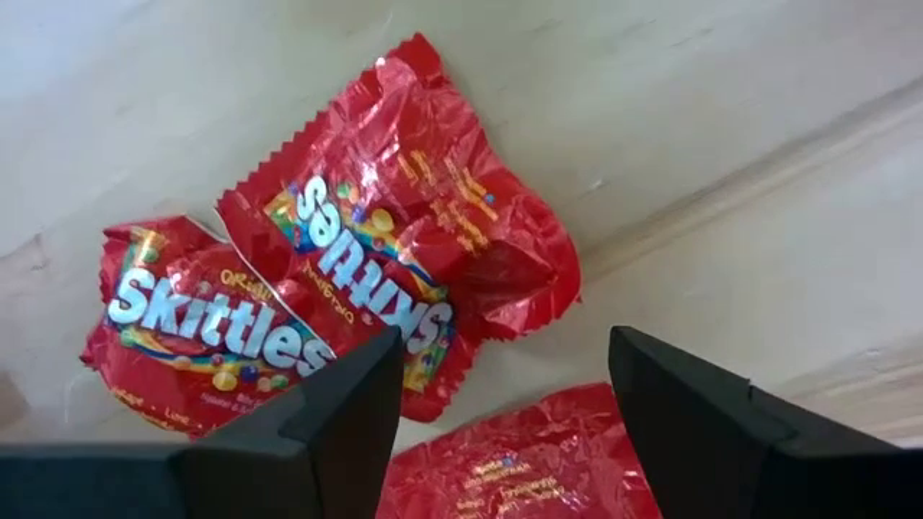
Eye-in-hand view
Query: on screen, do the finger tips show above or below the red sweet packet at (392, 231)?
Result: In the picture, the finger tips are below the red sweet packet at (392, 231).
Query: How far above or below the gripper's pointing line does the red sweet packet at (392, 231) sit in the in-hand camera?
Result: Up: 1 inch.
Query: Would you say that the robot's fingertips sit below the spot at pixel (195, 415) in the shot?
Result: No.
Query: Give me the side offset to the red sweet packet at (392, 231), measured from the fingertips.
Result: Left: 1 inch.
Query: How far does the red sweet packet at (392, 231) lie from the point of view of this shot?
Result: Approximately 4 inches.
